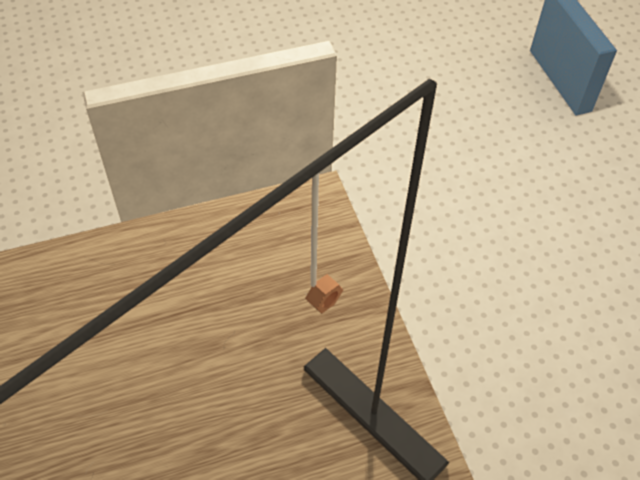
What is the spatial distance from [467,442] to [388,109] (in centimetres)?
134.7

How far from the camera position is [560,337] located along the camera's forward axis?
1.77 m

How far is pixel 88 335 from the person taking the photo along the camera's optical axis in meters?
0.32

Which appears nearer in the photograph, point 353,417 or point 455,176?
point 353,417

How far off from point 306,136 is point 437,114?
2.406 ft

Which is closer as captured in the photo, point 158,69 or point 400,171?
point 400,171

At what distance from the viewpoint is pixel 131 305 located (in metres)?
0.33

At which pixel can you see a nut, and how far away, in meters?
(324, 294), 0.455 meters

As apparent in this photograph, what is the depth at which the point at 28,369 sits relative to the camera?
0.31 m

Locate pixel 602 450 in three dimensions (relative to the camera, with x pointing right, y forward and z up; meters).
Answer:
(0.573, 1.621, -0.427)

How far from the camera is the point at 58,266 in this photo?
84.8 centimetres

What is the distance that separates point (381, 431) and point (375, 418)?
1.4 centimetres

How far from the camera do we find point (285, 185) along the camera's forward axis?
0.36 metres

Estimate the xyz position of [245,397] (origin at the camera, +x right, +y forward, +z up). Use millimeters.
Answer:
(-71, 764, -151)

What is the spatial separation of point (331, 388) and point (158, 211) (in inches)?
35.29

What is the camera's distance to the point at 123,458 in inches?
28.64

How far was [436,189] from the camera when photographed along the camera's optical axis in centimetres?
201.2
